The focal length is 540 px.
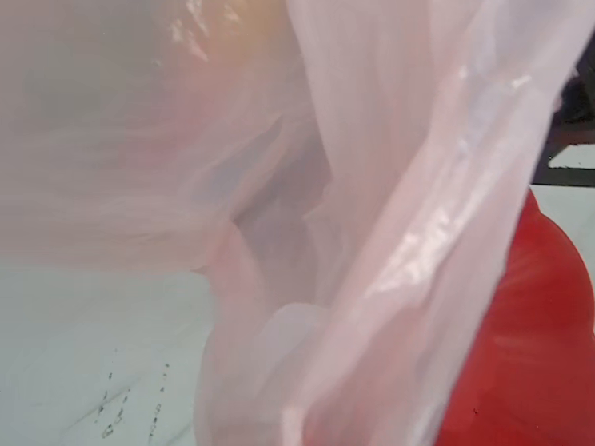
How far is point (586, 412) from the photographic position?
38.7cm

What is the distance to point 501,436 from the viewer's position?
15.33 inches

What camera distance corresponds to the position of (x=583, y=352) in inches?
15.95

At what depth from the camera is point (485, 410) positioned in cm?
40.0

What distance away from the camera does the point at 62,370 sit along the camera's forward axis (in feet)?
0.965

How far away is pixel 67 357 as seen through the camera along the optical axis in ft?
0.973

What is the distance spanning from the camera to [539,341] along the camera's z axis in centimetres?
42.0

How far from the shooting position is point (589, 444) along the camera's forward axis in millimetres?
373

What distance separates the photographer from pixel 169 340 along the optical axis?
321mm
